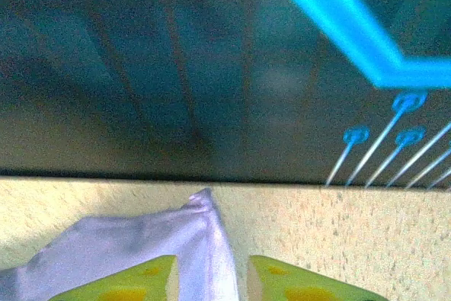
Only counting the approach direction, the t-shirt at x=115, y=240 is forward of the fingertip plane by 15 cm.
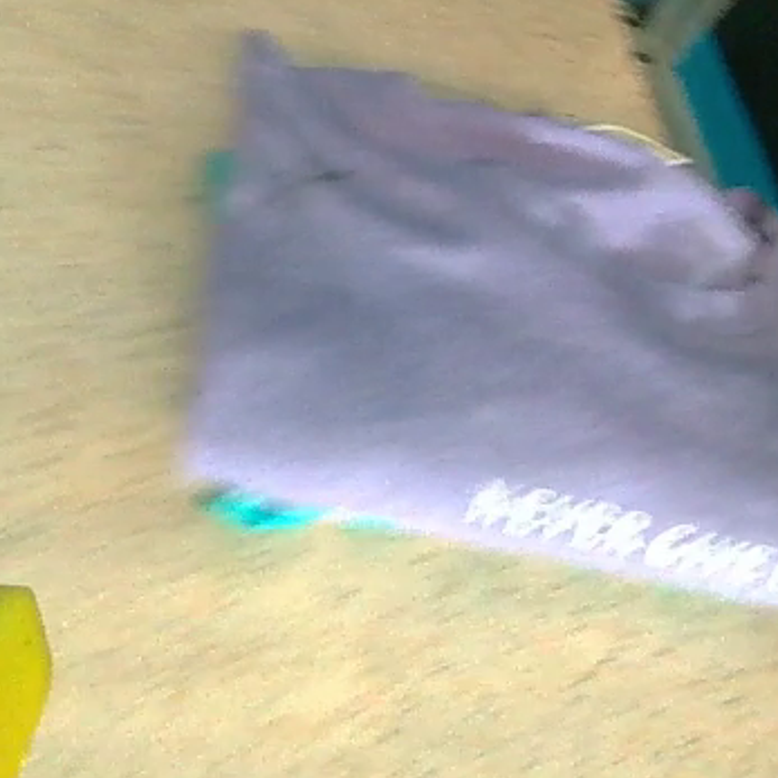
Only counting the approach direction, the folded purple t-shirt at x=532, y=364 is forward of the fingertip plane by 16 cm.
